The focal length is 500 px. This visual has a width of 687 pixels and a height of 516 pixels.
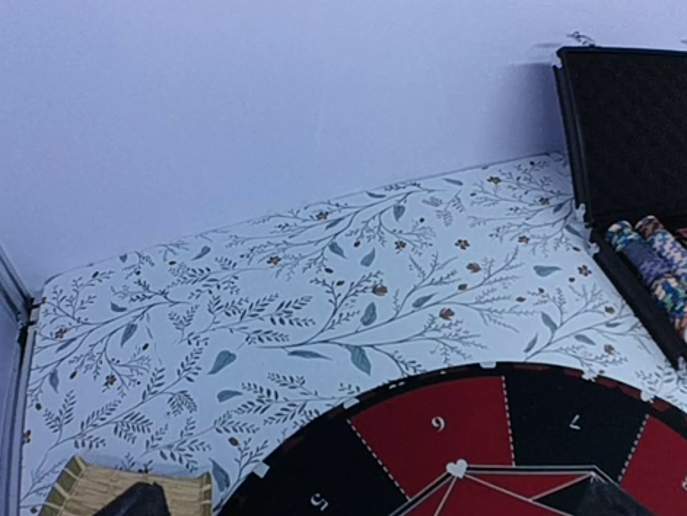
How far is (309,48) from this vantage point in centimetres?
50.1

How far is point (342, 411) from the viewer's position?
401 mm

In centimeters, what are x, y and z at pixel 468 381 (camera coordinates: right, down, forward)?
(10.8, 10.7, 41.3)

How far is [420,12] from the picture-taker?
50.6cm

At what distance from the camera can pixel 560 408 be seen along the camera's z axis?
1.251 feet

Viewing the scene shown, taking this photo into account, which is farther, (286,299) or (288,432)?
(286,299)

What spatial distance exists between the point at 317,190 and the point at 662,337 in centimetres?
43.1

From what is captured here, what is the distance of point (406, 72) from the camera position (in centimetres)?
55.1

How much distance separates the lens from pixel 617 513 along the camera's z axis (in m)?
0.073

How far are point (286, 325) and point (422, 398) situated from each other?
15.2cm

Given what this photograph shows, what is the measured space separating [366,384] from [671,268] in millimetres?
342

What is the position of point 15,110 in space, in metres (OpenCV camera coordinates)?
(-0.347, -0.155, 0.431)

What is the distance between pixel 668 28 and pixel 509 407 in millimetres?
645

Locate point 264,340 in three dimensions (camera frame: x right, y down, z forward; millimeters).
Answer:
(-76, 79, 468)

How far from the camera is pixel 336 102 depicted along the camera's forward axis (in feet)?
1.805

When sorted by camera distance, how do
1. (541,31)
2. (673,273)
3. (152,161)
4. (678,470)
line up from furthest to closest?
(541,31) > (152,161) > (673,273) > (678,470)

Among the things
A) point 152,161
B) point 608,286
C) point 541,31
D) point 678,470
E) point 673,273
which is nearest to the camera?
point 678,470

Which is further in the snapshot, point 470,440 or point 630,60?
point 630,60

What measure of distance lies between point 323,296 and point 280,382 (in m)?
0.109

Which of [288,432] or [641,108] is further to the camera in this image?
[641,108]

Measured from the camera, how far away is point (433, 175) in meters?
0.656

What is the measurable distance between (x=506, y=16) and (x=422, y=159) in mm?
216

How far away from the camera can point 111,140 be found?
49.2cm
